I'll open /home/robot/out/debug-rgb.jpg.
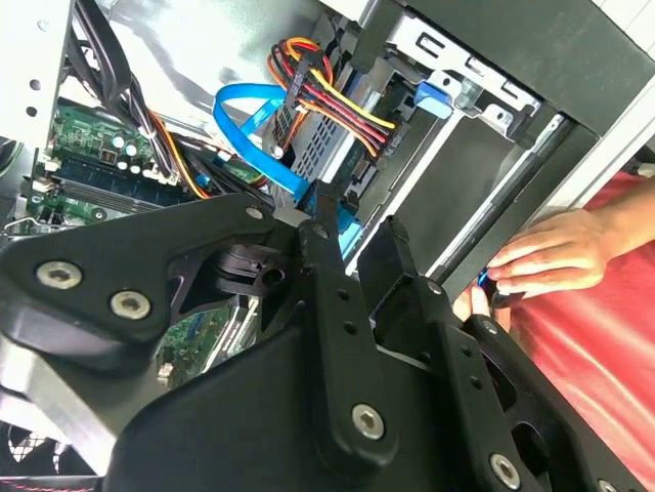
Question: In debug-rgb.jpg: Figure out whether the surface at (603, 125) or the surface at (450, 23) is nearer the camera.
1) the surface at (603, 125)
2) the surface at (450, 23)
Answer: 2

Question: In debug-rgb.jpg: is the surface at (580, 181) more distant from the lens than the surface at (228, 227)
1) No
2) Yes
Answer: 2

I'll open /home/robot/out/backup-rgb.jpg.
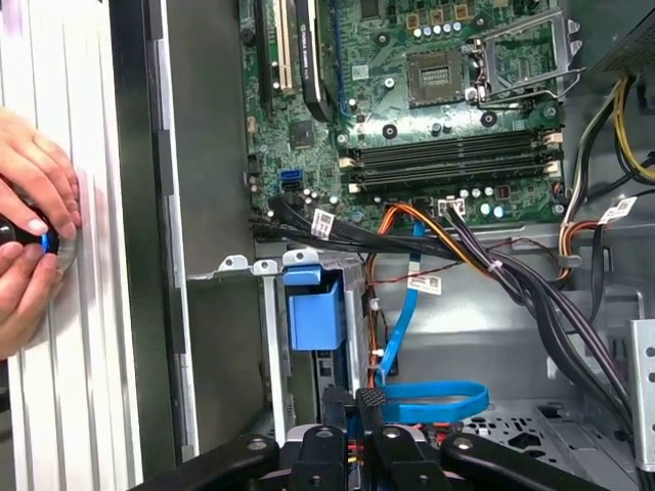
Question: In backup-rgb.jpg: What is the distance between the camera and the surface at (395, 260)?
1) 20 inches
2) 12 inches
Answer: 2

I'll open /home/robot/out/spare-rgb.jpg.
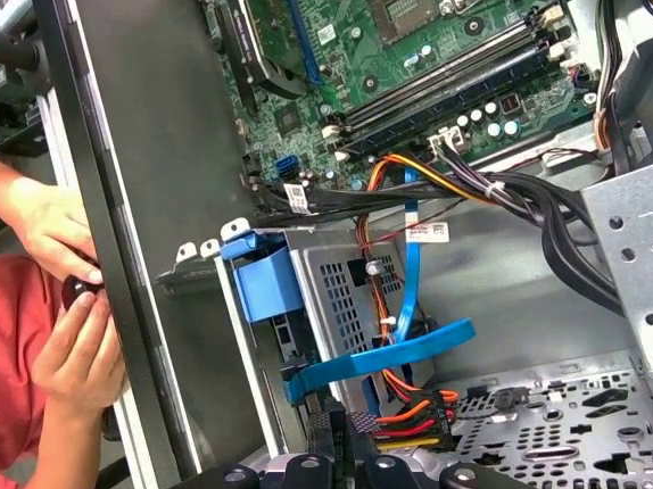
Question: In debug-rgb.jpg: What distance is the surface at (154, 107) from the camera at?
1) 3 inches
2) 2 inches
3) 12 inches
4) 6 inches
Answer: 3

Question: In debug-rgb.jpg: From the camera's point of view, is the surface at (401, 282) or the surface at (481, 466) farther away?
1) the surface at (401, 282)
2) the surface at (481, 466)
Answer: 1

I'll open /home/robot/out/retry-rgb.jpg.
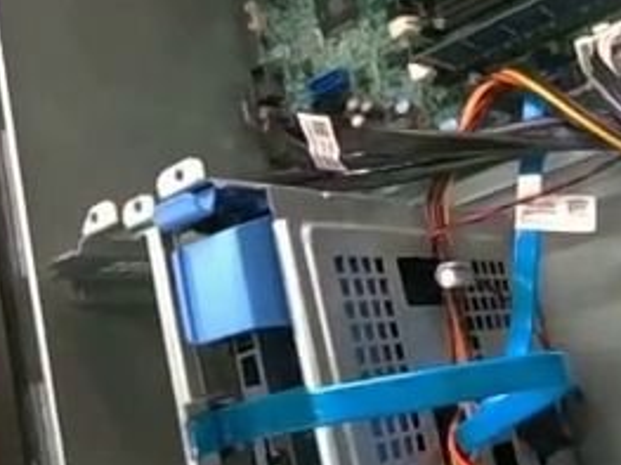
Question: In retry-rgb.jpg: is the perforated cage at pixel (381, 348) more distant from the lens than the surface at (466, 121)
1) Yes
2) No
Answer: 2

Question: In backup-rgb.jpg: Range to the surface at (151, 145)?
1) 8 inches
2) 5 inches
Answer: 1

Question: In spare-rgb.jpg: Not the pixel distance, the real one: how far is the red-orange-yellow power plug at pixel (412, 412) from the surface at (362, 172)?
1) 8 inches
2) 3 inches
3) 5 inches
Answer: 1

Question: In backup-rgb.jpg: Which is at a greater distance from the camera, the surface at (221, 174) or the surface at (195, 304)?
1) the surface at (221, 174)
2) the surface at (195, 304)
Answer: 1

